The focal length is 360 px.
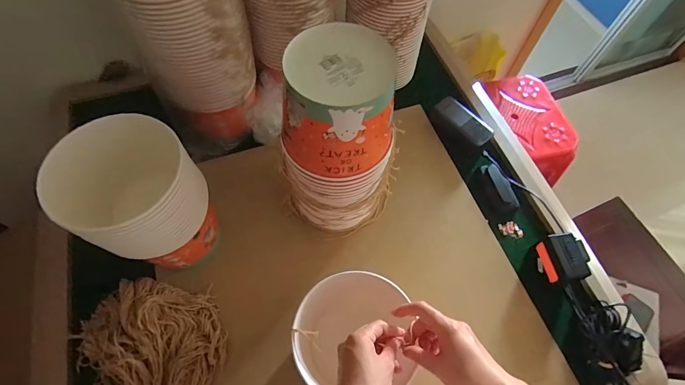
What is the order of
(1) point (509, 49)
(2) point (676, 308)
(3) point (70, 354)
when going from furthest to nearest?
(1) point (509, 49) > (2) point (676, 308) > (3) point (70, 354)

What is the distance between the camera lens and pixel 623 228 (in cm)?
101.3

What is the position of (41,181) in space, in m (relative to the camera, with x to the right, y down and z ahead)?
(-0.345, -0.013, 0.409)

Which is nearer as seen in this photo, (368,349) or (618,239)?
(368,349)

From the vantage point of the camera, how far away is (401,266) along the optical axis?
0.65 metres

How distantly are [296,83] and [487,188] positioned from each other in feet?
1.59

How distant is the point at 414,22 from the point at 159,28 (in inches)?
17.56

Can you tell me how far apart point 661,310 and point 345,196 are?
0.97 meters

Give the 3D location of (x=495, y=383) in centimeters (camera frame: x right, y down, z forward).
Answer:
(15.4, 19.2, 35.8)

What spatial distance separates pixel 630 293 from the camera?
0.94 metres

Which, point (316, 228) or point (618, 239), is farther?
point (618, 239)

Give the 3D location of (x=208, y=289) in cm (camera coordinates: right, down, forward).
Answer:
(-22.4, 16.3, 59.7)

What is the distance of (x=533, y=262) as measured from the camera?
0.64 metres

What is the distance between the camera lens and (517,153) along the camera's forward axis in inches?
29.86

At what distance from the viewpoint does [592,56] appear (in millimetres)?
1865

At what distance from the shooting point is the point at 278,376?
0.55 meters

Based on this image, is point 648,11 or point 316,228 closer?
point 316,228

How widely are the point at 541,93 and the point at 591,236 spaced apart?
17.91 inches

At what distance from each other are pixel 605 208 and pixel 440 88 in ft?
2.10

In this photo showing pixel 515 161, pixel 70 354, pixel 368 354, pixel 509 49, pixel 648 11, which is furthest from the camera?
pixel 648 11

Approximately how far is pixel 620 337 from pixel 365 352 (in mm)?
423

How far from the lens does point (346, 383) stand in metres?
0.37

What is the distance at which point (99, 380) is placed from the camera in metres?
0.54
